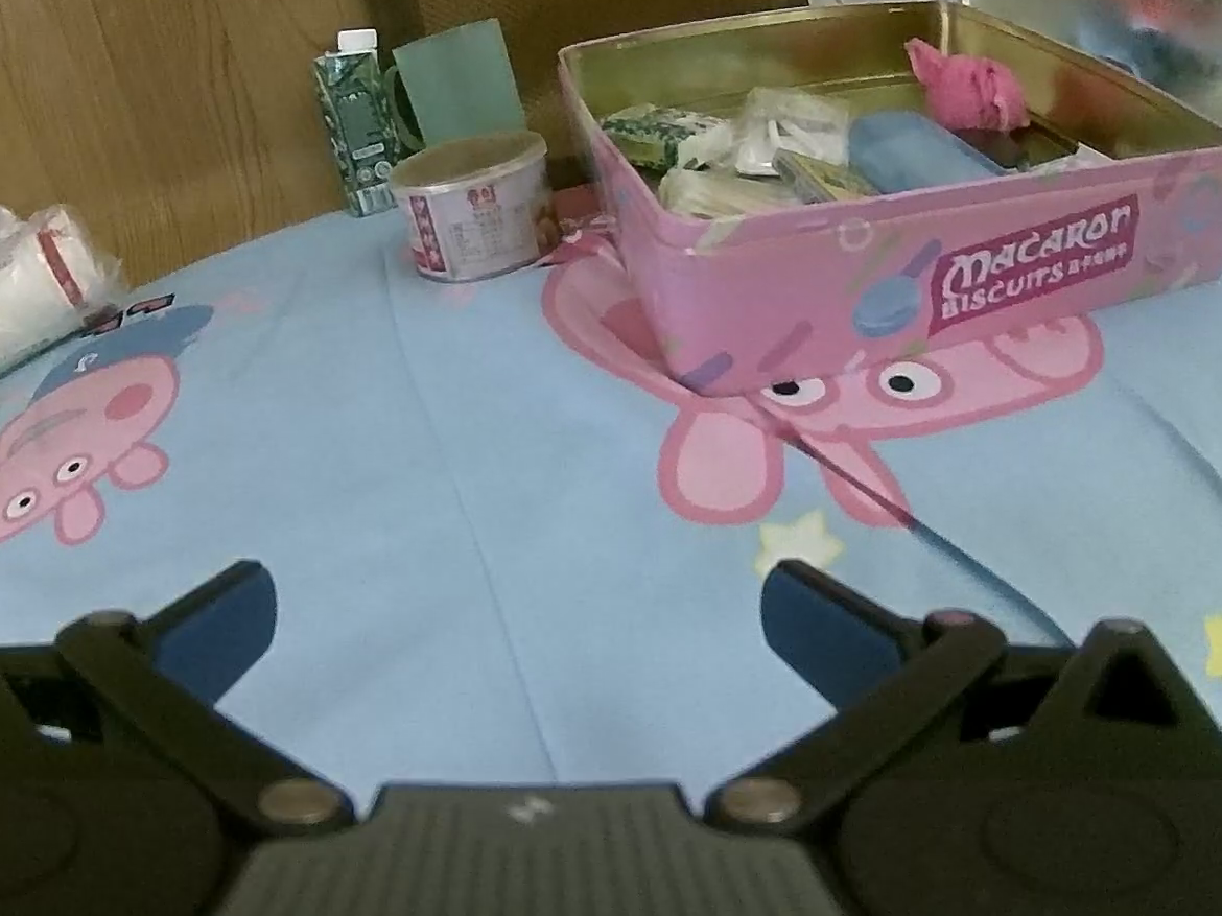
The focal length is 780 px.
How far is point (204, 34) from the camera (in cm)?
48.9
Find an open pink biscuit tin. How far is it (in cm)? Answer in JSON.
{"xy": [927, 285], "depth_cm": 24.5}
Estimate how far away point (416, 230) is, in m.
0.379
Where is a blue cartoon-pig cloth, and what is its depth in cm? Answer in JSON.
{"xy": [353, 400], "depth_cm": 31.5}
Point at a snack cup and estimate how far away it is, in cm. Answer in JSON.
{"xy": [473, 207], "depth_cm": 36.0}
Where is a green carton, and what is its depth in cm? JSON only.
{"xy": [355, 123], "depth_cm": 49.6}
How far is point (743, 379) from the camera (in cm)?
26.4
